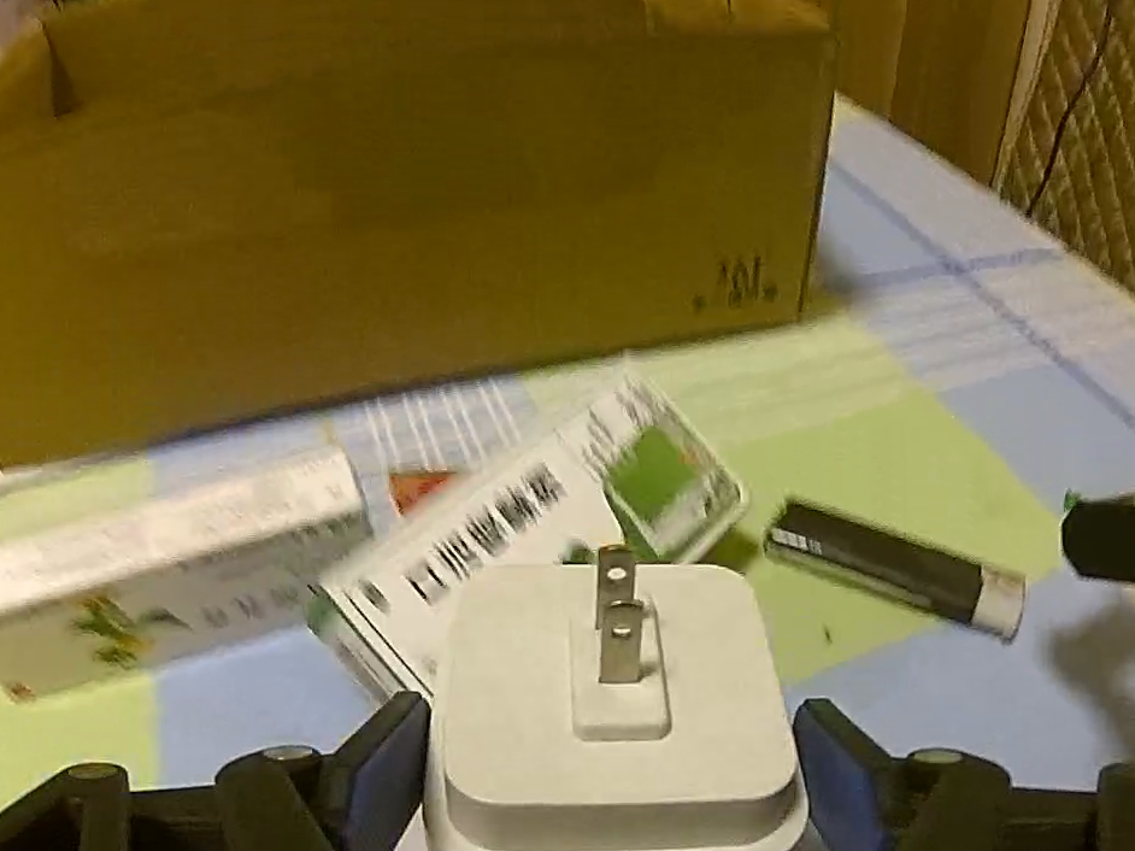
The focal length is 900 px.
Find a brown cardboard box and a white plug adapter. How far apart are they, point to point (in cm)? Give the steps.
Brown cardboard box: pixel (228, 195), depth ≈ 25.4 cm
White plug adapter: pixel (616, 762), depth ≈ 11.7 cm
Difference across the image ≈ 17.9 cm
Depth difference = 25.4 - 11.7 = 13.7 cm
Straight-line distance = √(difference across the image² + depth difference²) = √(17.9² + 13.7²) = 22.5 cm
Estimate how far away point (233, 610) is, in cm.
23.7
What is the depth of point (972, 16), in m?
0.855
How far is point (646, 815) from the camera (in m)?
0.112
